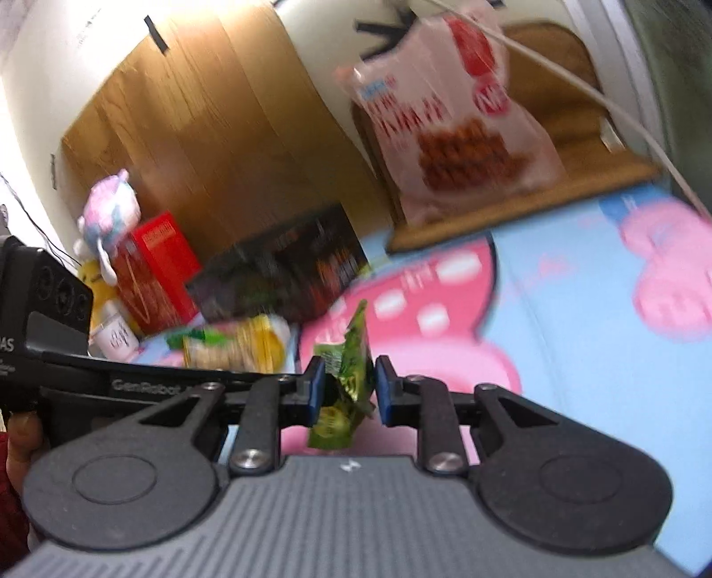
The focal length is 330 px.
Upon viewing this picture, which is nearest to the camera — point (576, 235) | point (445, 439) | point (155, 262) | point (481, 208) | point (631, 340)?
point (445, 439)

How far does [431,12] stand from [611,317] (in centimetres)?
45.0

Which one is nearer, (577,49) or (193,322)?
(577,49)

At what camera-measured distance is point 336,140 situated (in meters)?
0.456

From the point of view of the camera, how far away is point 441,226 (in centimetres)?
35.5

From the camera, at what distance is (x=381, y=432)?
0.163 metres

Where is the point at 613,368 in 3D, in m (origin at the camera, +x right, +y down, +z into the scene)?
(0.129, 0.040, 0.120)

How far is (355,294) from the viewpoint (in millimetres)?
330

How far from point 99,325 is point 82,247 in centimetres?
17.8

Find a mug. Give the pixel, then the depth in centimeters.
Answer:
[117,340], 54.4 centimeters

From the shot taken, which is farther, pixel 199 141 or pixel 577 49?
pixel 199 141

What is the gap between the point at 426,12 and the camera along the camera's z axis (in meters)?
0.339

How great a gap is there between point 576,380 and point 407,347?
114mm

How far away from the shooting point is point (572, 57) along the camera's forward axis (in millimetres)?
309

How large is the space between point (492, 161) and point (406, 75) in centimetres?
14.7

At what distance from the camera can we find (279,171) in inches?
19.65

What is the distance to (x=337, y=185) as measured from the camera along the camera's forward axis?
500 mm

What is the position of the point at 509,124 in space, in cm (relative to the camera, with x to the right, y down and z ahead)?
(17.7, -17.9, 30.4)
